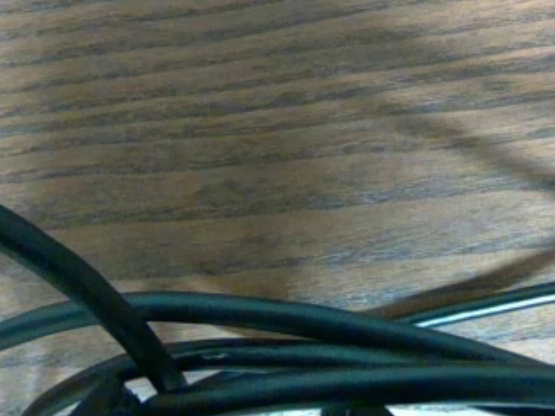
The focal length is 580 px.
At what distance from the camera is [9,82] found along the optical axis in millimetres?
124

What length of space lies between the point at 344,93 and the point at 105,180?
56 millimetres

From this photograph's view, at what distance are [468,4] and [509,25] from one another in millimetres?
10

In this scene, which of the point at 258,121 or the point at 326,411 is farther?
the point at 258,121

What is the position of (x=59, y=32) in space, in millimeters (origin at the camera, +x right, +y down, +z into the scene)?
(-49, -39, 124)

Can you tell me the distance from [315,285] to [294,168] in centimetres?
2.7

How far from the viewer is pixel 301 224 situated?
0.13m

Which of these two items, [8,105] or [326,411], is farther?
[8,105]

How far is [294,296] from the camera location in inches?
5.13

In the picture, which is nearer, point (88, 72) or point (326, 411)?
point (326, 411)

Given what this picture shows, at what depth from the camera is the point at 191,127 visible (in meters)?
0.13

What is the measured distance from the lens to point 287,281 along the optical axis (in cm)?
13.0

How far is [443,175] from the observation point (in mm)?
131

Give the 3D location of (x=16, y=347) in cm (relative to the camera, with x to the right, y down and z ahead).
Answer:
(-5.9, 3.2, 12.7)

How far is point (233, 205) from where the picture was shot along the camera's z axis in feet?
0.42

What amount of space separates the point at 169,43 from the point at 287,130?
0.03 m

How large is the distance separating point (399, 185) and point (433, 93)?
0.02 meters

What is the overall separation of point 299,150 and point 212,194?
22 millimetres

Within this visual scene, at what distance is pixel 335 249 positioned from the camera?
0.13 m

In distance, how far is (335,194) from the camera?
130 millimetres

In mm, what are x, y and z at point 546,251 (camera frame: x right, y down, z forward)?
(60, 10, 133)
